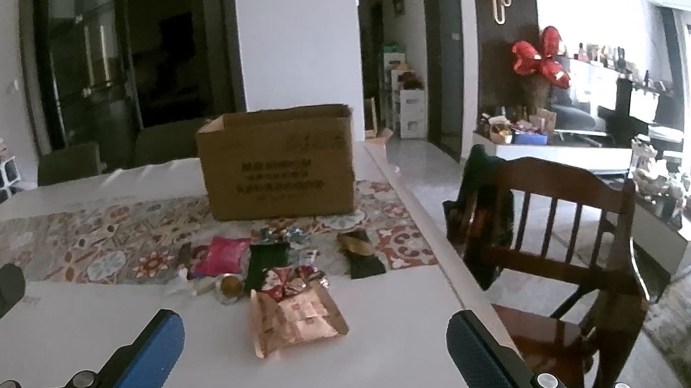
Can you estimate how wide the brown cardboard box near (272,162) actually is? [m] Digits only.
0.226
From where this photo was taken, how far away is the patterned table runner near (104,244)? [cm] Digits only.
47.3
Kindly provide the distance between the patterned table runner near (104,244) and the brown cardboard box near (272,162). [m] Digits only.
0.334
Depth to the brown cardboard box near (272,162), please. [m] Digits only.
0.457
